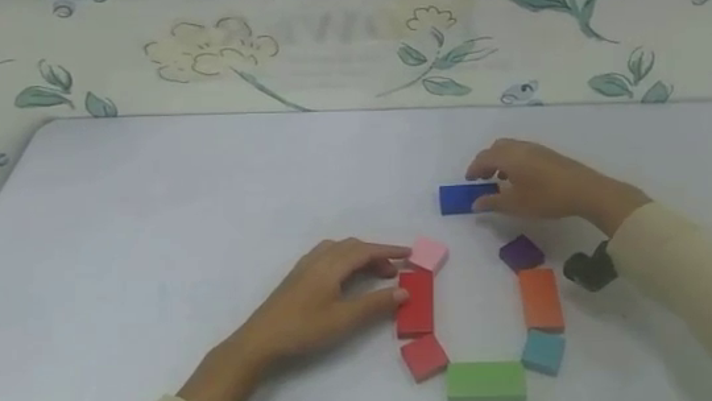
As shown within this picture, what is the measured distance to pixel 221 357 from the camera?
0.508 m

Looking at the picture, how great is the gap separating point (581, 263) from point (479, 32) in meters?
0.281

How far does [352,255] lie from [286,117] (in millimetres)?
256

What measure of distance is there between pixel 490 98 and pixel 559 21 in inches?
5.21

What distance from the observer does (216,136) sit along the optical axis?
0.731 meters

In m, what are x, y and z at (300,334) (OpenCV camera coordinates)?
(-0.040, 0.111, 0.517)

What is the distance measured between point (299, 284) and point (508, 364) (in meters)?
0.182

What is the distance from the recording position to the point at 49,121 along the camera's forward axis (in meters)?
0.765

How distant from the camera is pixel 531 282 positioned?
56.9 centimetres

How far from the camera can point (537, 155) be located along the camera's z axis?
0.536 meters

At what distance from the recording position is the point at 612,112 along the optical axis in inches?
27.72

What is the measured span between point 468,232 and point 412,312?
0.101 metres

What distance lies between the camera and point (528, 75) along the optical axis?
681 millimetres

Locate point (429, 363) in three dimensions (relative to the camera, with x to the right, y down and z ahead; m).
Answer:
(0.060, 0.143, 0.533)

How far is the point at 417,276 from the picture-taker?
58.2cm

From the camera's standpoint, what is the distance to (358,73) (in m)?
0.679

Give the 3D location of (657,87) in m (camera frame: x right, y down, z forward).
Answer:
(0.340, -0.139, 0.676)

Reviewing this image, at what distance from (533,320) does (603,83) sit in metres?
0.313
